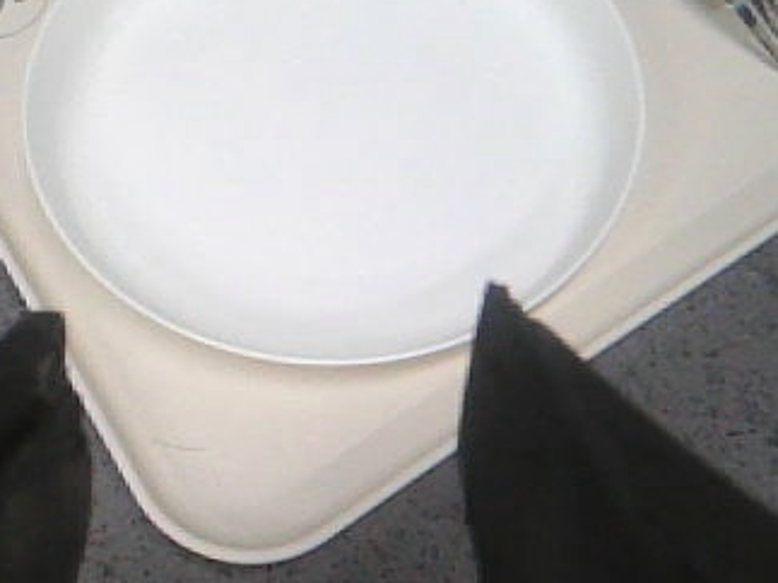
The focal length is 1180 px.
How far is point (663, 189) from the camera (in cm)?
34.6
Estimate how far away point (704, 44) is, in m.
0.376
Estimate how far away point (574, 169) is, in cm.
34.7
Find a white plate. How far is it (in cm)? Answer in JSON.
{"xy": [333, 99], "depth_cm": 36.9}
